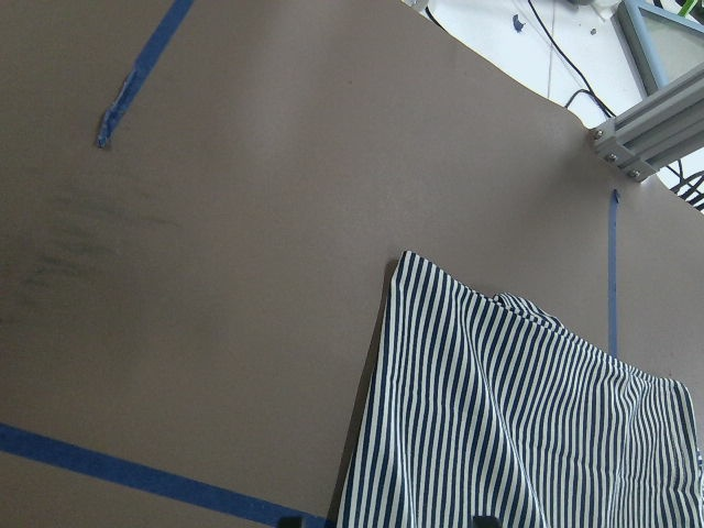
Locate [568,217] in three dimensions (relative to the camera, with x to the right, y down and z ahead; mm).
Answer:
(187, -43, 445)

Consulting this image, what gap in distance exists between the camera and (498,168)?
0.42 m

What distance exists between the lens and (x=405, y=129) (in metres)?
0.39

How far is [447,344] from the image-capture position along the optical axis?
33.5 centimetres

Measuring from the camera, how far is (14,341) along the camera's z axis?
0.740ft

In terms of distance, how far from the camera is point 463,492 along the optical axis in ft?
1.01

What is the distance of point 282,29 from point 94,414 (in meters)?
0.28

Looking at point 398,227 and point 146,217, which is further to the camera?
point 398,227

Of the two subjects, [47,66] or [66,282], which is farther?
[47,66]

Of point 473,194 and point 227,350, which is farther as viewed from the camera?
point 473,194

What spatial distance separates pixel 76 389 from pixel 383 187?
22.3cm

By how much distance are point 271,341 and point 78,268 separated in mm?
102

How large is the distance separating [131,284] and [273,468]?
0.12 metres

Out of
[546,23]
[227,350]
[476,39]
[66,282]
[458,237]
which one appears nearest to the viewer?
[66,282]

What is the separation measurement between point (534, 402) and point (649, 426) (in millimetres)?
125

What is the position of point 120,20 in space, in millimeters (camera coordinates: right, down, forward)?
(-138, -147, 303)

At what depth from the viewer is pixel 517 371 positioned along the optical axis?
1.175 feet

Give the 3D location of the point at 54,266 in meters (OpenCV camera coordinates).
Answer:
(-0.142, 0.000, 0.243)

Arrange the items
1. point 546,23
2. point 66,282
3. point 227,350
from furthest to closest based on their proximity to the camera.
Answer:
point 546,23 > point 227,350 > point 66,282

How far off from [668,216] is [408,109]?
31.8 cm

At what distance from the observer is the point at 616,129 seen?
1.572 ft

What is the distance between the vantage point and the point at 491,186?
0.41 metres

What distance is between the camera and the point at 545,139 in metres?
0.47
